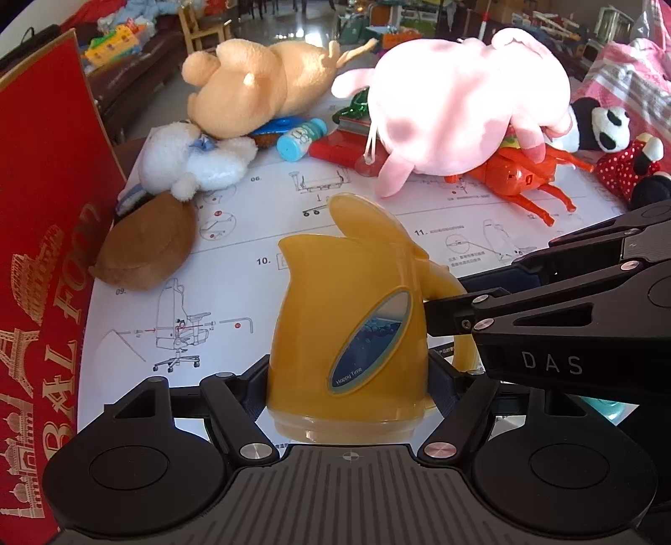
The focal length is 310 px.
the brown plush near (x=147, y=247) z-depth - 20.7 centimeters.
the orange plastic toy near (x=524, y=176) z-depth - 25.8 centimeters.
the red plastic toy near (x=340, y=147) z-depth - 30.1 centimeters.
